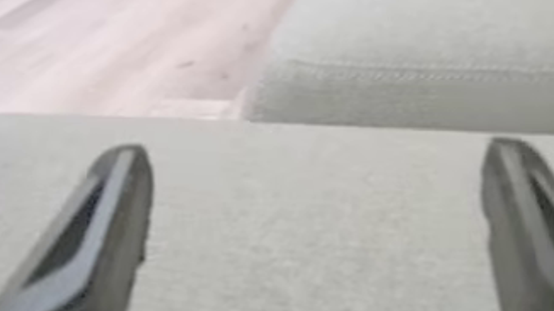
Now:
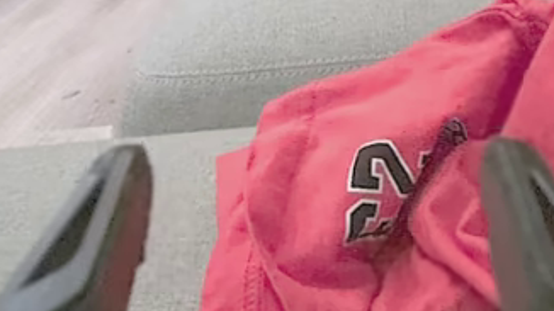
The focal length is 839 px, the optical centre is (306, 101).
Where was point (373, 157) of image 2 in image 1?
moved
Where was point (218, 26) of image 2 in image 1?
[361, 19]
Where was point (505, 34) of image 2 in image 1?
moved
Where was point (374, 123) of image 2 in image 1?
moved
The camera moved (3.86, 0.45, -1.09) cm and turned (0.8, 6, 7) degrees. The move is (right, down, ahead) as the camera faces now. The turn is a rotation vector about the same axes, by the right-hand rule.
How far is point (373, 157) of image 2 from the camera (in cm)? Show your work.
Same point in image 1: it moved, so can't triangulate
Depth ~ 26.2 cm
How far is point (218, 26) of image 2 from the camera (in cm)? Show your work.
Same point in image 1: (361, 19)
Lens distortion: small
Corrected for the turn = (361, 19) rotated by (-0.8, -6, -7) degrees = (264, 30)
Disparity in x = 264 - 218 = 46 px
Pixels from centre = 264 - 306 = -42 px
Depth = (focal length * move right - pixels from centre * move ahead) / disparity = (839 * 3.86 - (-42) * (-1.09)) / 46 = (3238.54 - 45.78) / 46 = 3192.76 / 46 = 69.4 cm
